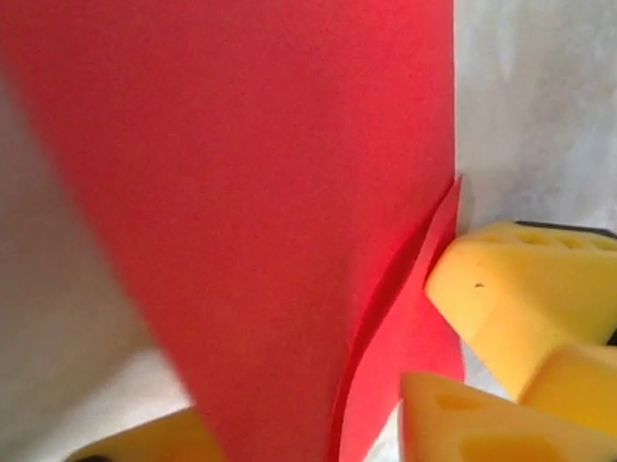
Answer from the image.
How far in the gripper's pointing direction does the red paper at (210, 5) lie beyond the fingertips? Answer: 0.009 m.
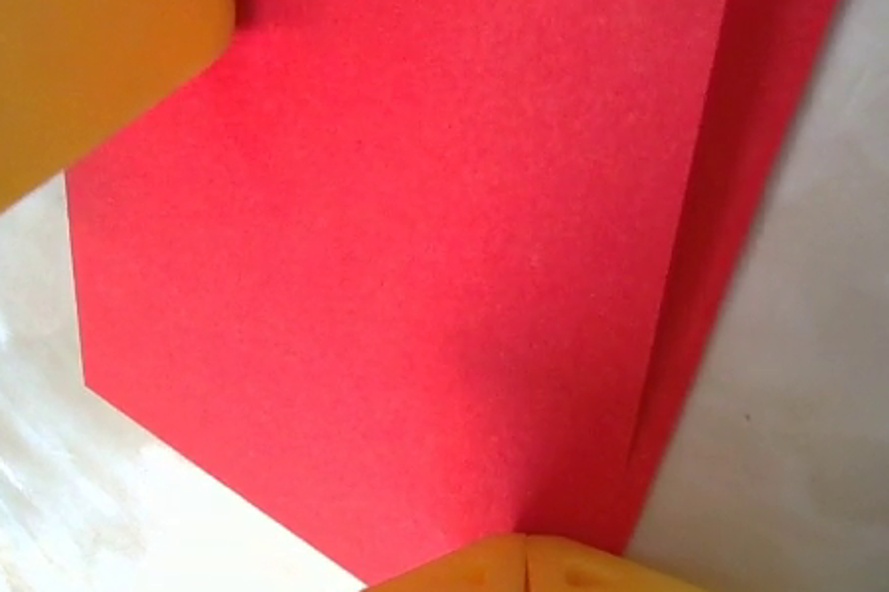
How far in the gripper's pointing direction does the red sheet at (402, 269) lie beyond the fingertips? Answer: 0.009 m.
